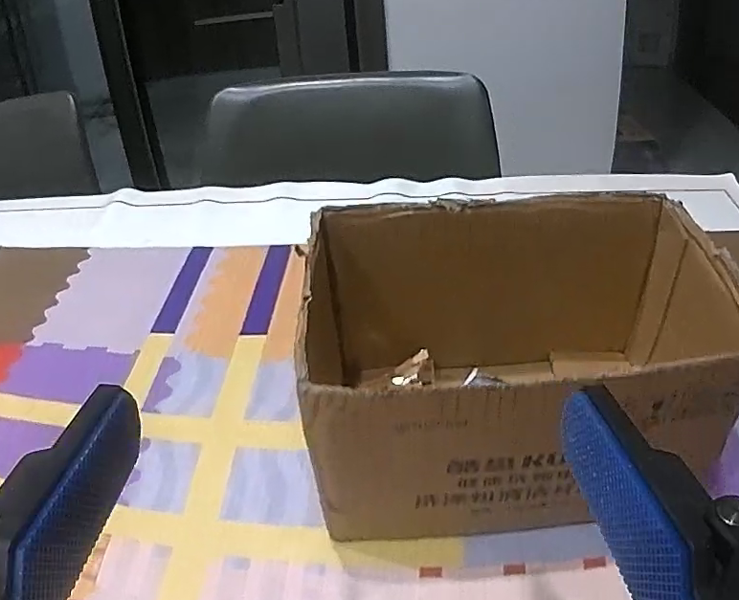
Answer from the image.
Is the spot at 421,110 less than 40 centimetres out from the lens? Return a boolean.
False
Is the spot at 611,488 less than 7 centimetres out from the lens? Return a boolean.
False
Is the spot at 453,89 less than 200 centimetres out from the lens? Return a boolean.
True
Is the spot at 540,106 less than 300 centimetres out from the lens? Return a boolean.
True
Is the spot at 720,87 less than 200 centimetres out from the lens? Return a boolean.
False
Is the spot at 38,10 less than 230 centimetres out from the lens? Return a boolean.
True
